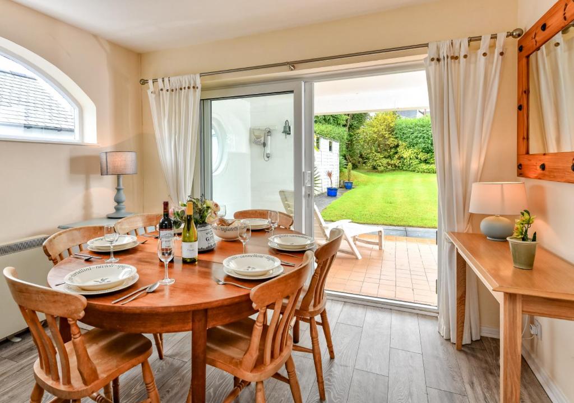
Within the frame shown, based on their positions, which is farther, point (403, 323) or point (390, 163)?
point (390, 163)

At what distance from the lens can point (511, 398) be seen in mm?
1302

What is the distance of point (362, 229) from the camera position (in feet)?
14.9

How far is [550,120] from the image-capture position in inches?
72.5

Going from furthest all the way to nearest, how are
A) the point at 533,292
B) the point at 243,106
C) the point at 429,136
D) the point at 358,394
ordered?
the point at 429,136
the point at 243,106
the point at 358,394
the point at 533,292

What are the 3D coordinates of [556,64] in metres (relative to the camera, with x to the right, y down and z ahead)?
(1.49, -0.76, 1.75)

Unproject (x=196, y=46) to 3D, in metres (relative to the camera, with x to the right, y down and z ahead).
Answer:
(-0.95, -1.63, 3.32)

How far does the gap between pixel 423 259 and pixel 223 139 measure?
3150 millimetres

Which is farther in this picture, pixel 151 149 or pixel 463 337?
pixel 151 149

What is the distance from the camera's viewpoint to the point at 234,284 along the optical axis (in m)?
1.34

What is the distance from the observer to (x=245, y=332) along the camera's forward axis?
5.11ft

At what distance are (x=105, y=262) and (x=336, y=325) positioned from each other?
1.78 meters

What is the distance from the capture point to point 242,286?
4.36 ft

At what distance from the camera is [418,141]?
598 centimetres

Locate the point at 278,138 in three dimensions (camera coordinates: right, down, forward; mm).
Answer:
(-83, -642, 3219)

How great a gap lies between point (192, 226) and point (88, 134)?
229 cm

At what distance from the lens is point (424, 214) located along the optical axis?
612 centimetres

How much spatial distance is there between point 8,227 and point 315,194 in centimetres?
262

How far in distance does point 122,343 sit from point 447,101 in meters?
2.56

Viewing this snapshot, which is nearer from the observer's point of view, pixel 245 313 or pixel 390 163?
pixel 245 313

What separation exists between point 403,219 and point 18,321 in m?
5.81

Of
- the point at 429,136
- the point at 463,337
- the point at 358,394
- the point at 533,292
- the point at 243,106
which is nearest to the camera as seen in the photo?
the point at 533,292

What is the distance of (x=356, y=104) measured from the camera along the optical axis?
5.00m
